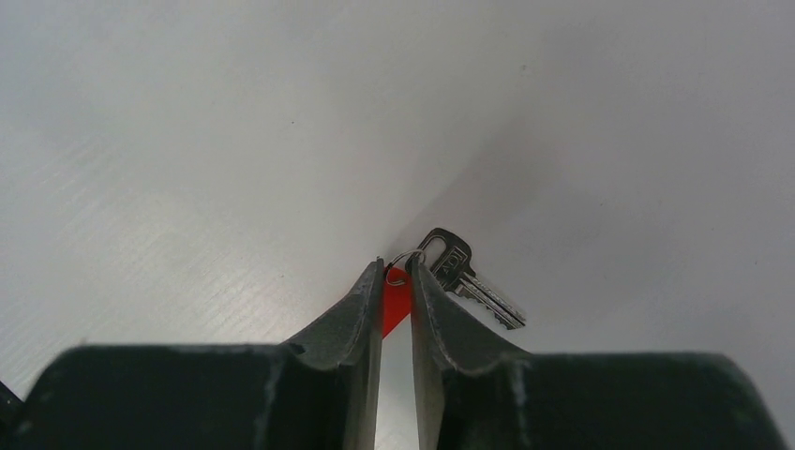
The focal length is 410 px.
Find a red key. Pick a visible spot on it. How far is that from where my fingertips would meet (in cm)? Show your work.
Where the fingertips would meet: pixel (396, 271), depth ≈ 14.9 cm
Red key: pixel (395, 309), depth ≈ 15.8 cm
Ahead = object depth - fingertip depth = 15.8 - 14.9 = 0.9 cm
Right of the fingertips ≈ -0.1 cm
Down from the fingertips ≈ 1.6 cm
Distance = √(ahead² + right² + down²) = √(0.9² + (-0.1)² + 1.6²) = 1.8 cm
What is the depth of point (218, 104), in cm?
15.1
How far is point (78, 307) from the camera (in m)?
0.155
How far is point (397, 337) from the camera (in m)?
0.160
